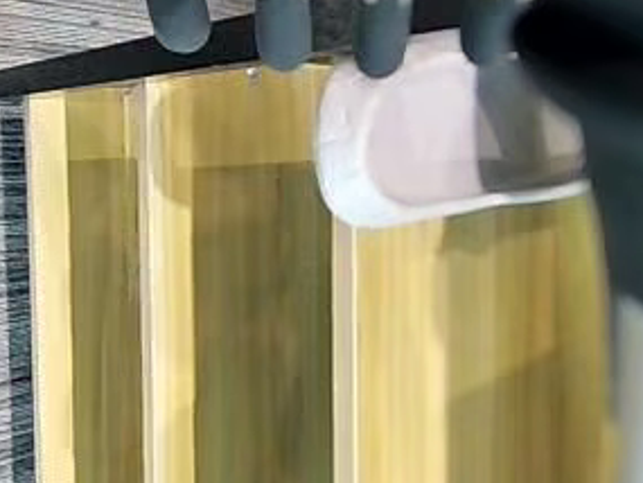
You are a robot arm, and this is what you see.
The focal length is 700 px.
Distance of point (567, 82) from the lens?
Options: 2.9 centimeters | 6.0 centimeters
6.0 centimeters
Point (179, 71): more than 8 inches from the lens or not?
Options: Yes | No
Yes
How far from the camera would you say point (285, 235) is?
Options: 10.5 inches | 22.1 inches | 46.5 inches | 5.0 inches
22.1 inches
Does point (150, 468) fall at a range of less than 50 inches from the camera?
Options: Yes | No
Yes
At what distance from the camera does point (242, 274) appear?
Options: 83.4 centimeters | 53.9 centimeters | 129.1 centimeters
53.9 centimeters
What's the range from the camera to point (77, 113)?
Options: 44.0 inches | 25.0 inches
25.0 inches
